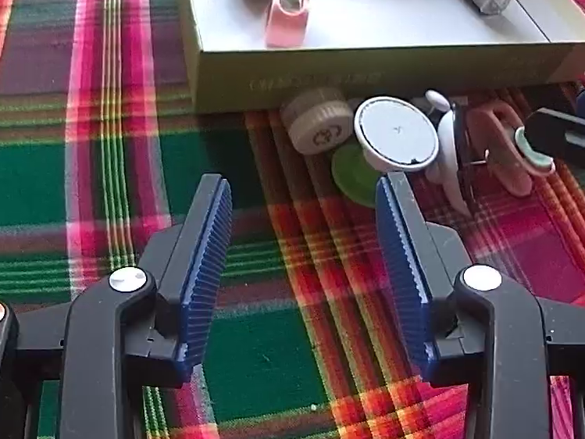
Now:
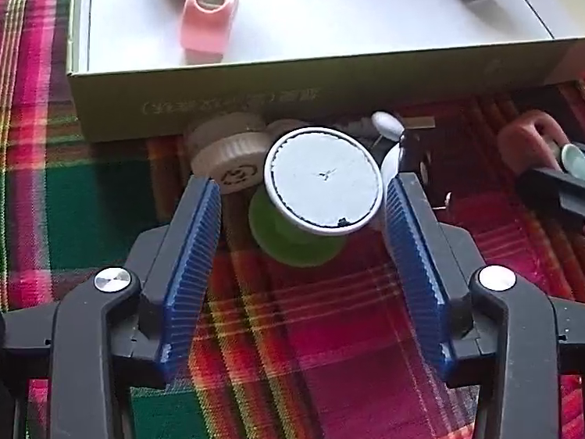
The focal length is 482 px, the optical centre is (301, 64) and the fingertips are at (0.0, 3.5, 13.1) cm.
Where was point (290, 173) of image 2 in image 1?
[372, 126]
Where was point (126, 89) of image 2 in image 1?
[240, 66]
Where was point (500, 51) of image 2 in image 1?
[517, 49]
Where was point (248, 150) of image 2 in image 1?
[338, 113]
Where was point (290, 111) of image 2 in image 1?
[360, 90]
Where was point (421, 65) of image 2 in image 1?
[458, 57]
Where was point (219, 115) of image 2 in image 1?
[310, 90]
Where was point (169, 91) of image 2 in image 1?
[273, 69]
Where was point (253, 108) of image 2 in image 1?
[335, 84]
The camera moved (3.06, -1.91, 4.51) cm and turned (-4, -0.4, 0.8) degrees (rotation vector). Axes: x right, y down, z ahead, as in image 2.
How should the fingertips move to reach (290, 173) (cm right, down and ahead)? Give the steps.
Same point in image 1: (372, 126)
Lens distortion: small
Corrected for the turn = (372, 126) rotated by (4, 0.4, -0.8) degrees = (376, 91)
Parallax in x = 376 - 290 = 86 px
Pixels from centre = 376 - 301 = 75 px
Depth = (focal length · move right - pixels from centre · move ahead) / parallax = (482 · 3.06 - 75 · 4.51) / 86 = (1474.92 - 338.25) / 86 = 1136.67 / 86 = 13.2 cm
Right of the camera = (x - centre x) · depth / focal length = (290 - 301) · 13.2 / 482 = -0.3 cm
Down from the camera = (y - centre y) · depth / focal length = (173 - 64) · 13.2 / 482 = 3.0 cm
Offset = (right, down, depth) - fingertips = (-0.3, 3.0, 13.2) - (0.0, 3.5, 13.1) = (-0.3, -0.5, 0.1) cm
Between the fingers? yes
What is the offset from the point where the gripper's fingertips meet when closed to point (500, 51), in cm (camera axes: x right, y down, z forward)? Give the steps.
Same point in image 1: (517, 49)
Lens distortion: large, but it mostly cancels out here
Corrected for the turn = (517, 49) rotated by (4, 0.4, -0.8) degrees = (522, 12)
Parallax in y = 12 - 51 = -39 px
Pixels from centre = 12 - 64 = -52 px
Depth = (focal length · move down - pixels from centre · move ahead) / parallax = (482 · (-1.91) - (-52) · 4.51) / (-39) = (-920.62 - (-234.52)) / (-39) = -686.1 / (-39) = 17.6 cm
Right of the camera ≈ 7.7 cm
Down from the camera ≈ -0.5 cm
Offset = (right, down, depth) - fingertips = (7.7, -0.5, 17.6) - (0.0, 3.5, 13.1) = (7.7, -4.0, 4.5) cm
Between the fingers? no
